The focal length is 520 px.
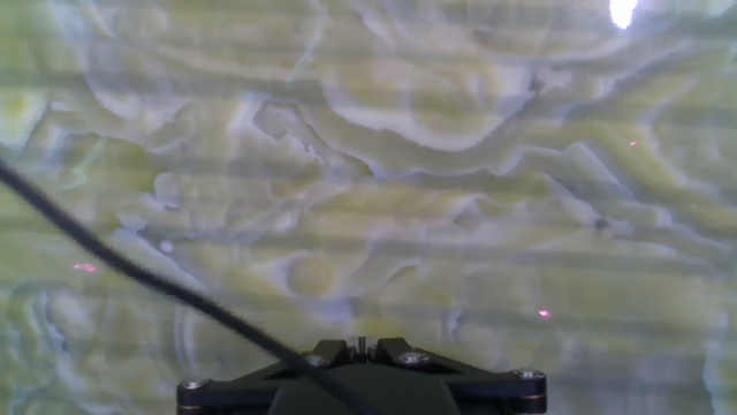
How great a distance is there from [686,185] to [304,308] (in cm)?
21.2

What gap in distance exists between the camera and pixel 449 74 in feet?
0.809

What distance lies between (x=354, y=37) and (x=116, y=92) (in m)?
0.120

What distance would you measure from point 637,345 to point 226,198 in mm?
245

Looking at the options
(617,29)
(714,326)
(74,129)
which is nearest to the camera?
(617,29)

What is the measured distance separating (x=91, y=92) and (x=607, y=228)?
0.886ft

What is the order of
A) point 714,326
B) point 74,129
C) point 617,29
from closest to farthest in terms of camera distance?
point 617,29, point 74,129, point 714,326

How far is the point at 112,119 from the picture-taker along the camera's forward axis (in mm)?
262

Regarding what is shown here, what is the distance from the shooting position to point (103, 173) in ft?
0.896

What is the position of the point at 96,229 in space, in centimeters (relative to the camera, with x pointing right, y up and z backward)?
(-15.1, -1.5, -28.6)

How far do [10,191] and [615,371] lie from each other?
1.158 feet

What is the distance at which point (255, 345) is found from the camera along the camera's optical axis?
1.021 feet

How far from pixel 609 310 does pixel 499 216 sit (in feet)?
0.283

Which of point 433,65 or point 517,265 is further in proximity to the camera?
point 517,265

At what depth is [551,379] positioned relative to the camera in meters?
0.311

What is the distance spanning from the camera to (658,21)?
234mm

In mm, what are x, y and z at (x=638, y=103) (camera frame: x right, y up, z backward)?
(126, 47, -248)

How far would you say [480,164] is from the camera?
26.3cm

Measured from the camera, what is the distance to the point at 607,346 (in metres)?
0.300

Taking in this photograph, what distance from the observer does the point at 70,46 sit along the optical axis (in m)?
0.249

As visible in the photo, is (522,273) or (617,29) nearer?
(617,29)

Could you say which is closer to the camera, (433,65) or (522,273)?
(433,65)

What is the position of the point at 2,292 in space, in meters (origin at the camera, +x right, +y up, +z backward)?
(-0.215, -0.052, -0.304)
